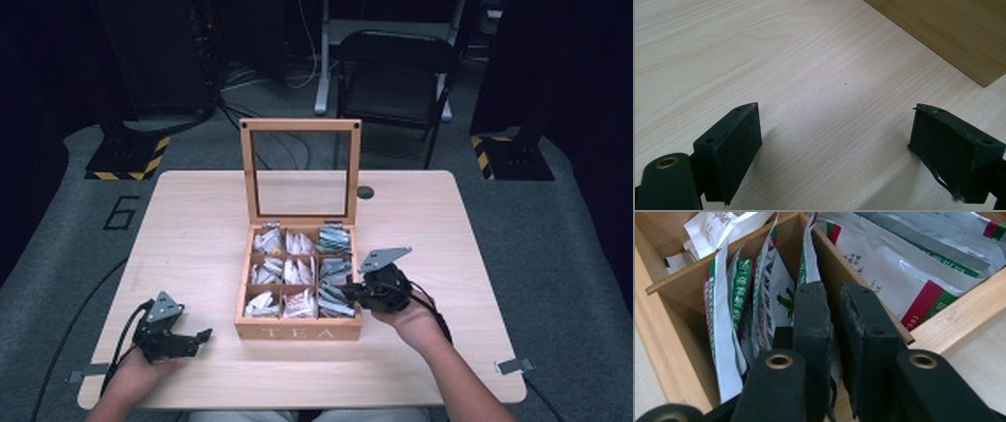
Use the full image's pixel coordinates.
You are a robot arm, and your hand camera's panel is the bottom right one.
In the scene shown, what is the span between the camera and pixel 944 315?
0.395ft

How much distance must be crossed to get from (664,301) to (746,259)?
37 mm

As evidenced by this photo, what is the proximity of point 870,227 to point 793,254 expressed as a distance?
40 millimetres

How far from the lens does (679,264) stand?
204 millimetres

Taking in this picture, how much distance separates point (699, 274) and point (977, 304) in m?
0.11

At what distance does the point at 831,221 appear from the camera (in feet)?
0.47

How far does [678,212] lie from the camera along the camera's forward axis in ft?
0.60

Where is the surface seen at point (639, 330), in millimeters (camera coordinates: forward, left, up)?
(118, 67, -5)

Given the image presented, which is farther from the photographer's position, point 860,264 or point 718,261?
point 860,264

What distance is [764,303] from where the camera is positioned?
0.13m

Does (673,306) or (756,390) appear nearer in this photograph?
(756,390)

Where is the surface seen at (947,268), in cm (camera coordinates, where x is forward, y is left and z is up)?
(12.6, -4.8, 1.9)

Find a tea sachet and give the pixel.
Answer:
(809, 262)

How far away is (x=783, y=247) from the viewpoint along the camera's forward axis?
149 millimetres

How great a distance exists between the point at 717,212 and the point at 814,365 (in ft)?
0.42

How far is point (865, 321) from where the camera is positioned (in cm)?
8.0

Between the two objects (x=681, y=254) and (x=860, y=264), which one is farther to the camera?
(x=681, y=254)

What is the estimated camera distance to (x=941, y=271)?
0.422 ft
